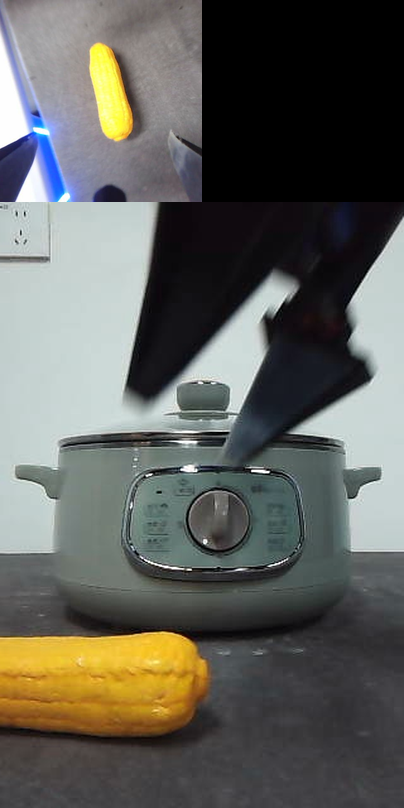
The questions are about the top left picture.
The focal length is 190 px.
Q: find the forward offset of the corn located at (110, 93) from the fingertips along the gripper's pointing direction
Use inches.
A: 4.0 inches.
